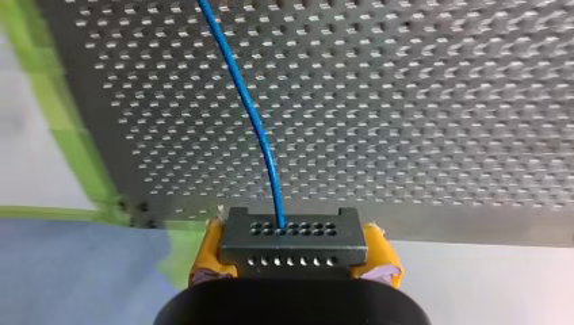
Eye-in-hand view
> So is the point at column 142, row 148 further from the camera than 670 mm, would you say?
No.
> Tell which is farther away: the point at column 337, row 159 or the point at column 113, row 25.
The point at column 337, row 159.
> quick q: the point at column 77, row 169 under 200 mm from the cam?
No.
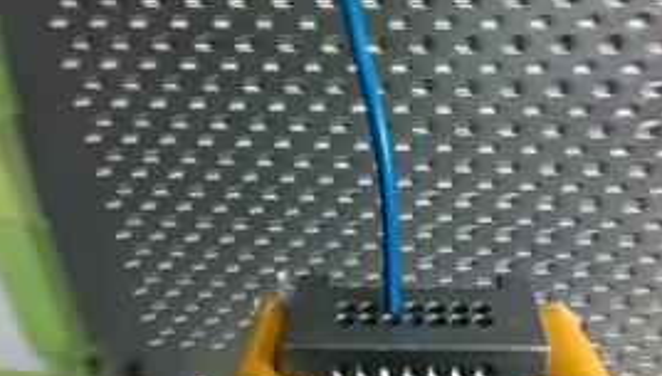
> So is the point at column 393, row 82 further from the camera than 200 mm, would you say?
Yes.
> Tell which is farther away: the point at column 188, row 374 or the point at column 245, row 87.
The point at column 188, row 374.
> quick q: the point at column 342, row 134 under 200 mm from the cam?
No.
